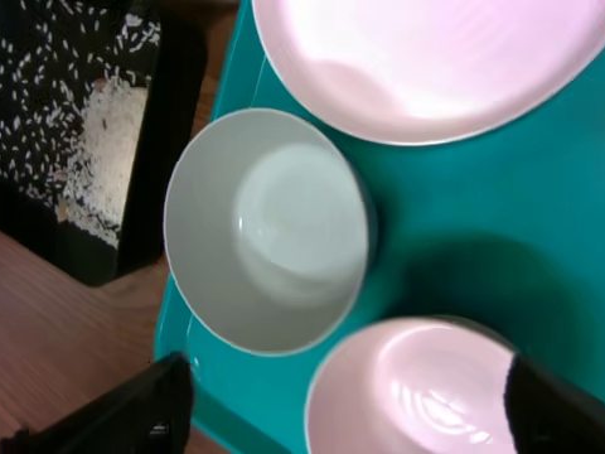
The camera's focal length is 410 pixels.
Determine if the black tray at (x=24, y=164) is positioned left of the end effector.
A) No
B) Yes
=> B
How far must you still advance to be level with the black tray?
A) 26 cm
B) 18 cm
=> A
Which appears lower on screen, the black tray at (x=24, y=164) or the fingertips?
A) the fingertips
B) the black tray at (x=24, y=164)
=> A
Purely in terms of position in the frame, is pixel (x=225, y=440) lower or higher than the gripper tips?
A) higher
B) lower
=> B
